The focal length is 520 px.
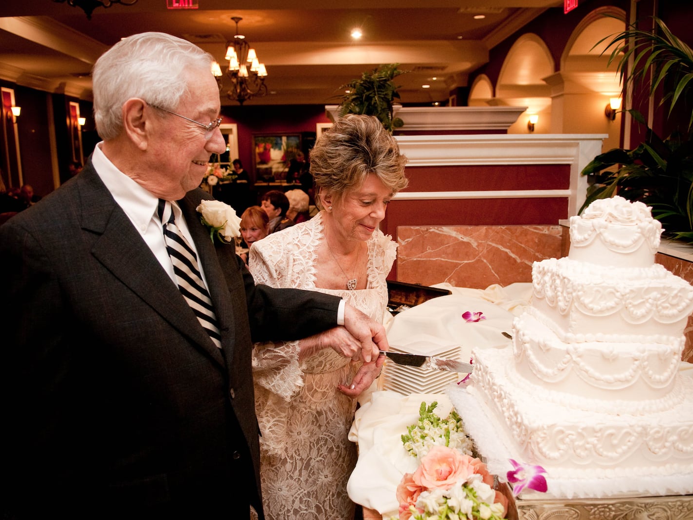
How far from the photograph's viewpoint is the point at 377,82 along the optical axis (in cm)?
426

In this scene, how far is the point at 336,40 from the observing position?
10948 mm

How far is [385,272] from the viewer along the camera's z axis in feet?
6.56

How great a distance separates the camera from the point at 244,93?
30.3 ft

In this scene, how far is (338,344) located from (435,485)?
0.60m

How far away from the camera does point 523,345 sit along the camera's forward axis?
1.25m

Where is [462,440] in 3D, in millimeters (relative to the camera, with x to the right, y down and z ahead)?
(311, 481, 1375)

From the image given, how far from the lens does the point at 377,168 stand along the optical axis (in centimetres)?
170

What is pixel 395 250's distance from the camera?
2049 mm

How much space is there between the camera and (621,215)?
1142mm

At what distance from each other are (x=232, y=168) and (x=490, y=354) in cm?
1024

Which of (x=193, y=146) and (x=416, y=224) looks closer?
(x=193, y=146)

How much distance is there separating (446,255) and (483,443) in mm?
2384

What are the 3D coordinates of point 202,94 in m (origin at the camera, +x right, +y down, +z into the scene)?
(-0.32, -0.37, 1.16)

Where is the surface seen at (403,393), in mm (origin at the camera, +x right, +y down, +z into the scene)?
(206, 480, 1855)

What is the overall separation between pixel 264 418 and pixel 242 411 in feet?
1.57

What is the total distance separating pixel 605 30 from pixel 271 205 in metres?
5.53

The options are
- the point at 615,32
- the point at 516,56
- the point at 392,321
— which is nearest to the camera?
the point at 392,321

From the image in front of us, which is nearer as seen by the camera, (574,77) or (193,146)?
(193,146)

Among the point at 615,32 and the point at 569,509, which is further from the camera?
the point at 615,32

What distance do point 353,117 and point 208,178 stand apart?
22.4ft

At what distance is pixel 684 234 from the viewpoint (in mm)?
2035

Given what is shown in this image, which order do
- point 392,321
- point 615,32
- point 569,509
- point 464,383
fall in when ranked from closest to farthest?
point 569,509, point 464,383, point 392,321, point 615,32
